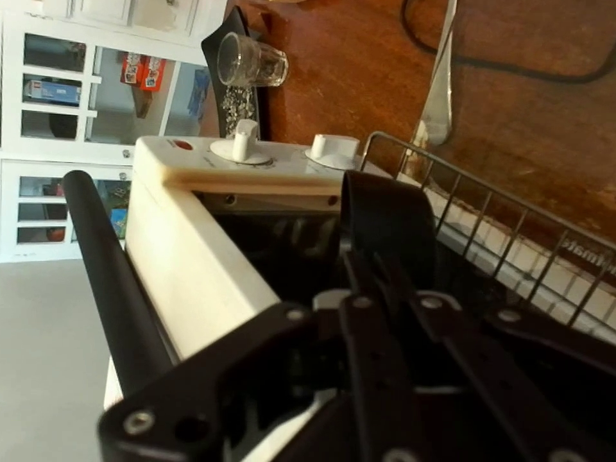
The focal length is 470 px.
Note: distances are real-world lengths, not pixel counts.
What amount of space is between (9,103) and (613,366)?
68.21 inches

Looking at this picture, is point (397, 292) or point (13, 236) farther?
point (13, 236)

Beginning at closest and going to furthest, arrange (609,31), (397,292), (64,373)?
(397,292)
(609,31)
(64,373)

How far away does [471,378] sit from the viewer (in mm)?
92

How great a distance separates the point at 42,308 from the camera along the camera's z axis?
166.9cm

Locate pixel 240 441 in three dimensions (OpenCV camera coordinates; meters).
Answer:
(-0.014, 0.044, 0.098)

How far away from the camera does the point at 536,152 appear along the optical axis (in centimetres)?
29.7

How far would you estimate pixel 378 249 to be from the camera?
18.4 centimetres

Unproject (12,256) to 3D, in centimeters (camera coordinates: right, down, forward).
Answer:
(-114.6, 9.8, 176.5)

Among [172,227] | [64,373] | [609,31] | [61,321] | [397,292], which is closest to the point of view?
[397,292]

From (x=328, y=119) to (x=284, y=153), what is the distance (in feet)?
0.515

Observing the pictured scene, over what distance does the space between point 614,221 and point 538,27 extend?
125 millimetres

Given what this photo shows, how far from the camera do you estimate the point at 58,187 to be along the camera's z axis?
1.721 metres

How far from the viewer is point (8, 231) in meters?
1.699

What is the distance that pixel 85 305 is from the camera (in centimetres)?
176.4

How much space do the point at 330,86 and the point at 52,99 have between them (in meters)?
1.381

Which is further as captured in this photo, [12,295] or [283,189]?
[12,295]

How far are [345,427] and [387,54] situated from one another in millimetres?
357

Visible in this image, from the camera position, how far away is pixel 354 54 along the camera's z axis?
0.418 meters

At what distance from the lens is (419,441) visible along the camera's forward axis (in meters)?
0.073

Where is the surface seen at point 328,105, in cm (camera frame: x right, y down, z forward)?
(1.9, -11.9, 44.8)

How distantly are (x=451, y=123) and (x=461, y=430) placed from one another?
29.1 centimetres

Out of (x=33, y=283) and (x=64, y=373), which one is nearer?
(x=64, y=373)
